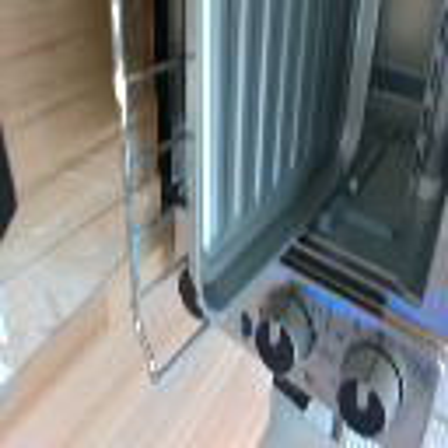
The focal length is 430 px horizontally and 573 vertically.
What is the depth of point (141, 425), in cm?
38.8
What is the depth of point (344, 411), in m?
0.263
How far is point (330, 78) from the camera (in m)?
0.306
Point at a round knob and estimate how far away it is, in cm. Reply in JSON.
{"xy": [285, 334], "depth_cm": 27.4}
